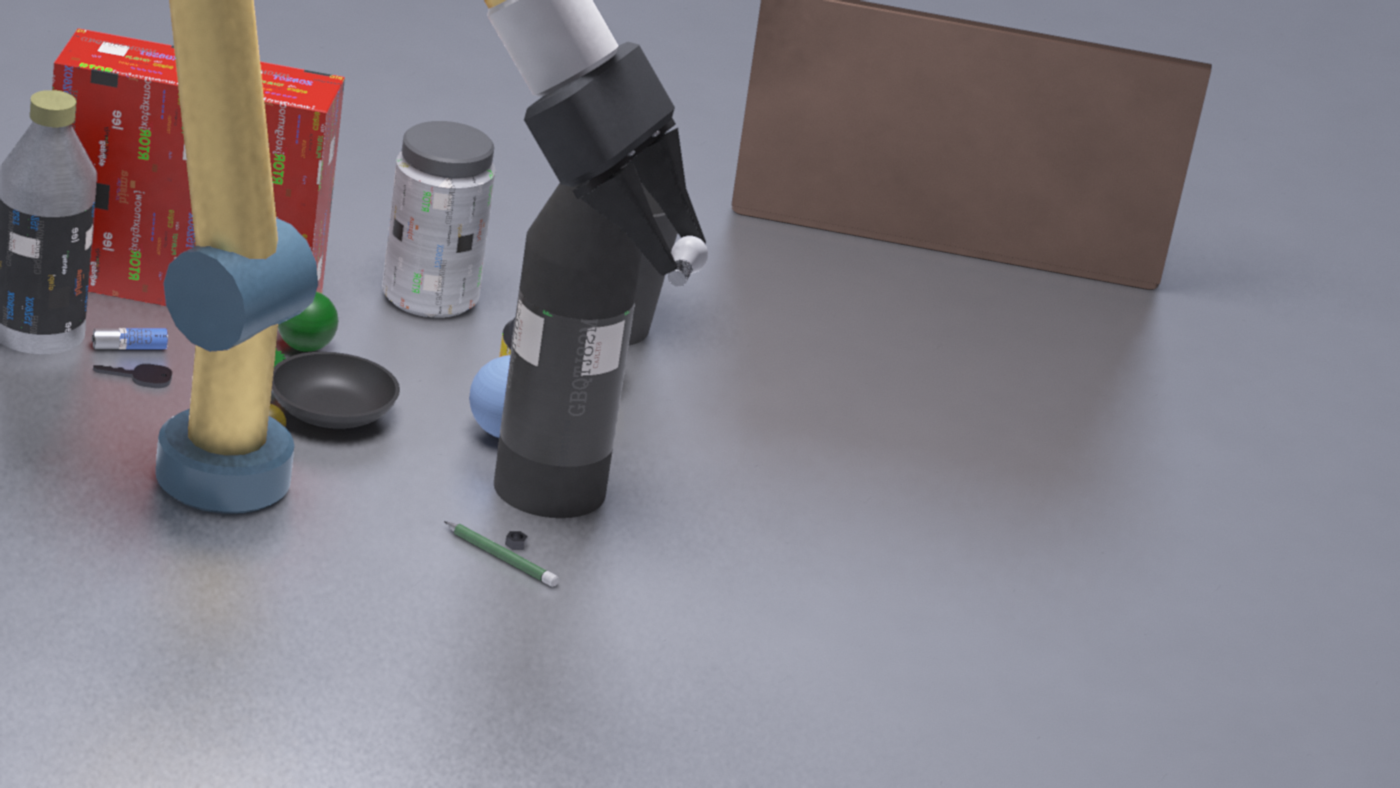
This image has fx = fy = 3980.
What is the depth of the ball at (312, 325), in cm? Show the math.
Real size ≈ 4.1 cm
Edge pixels: (290, 345), (334, 306)
Apparent size = √((334 - 290)² + (345 - 306)²) = 59 px
Depth = focal length · real size / apparent size = 3980 · 4.1 / 59 = 276.6 cm
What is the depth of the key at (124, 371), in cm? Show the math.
Real size ≈ 5.4 cm
Edge pixels: (93, 368), (171, 378)
Apparent size = √((171 - 93)² + (378 - 368)²) = 79 px
Depth = focal length · real size / apparent size = 3980 · 5.4 / 79 = 272.1 cm
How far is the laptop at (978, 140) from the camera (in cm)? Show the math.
Real size ≈ 33.4 cm
Edge pixels: (747, 98), (1185, 178)
Apparent size = √((1185 - 747)² + (178 - 98)²) = 445 px
Depth = focal length · real size / apparent size = 3980 · 33.4 / 445 = 298.7 cm
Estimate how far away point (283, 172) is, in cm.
274.6
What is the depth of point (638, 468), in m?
2.702
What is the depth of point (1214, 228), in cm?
316.0
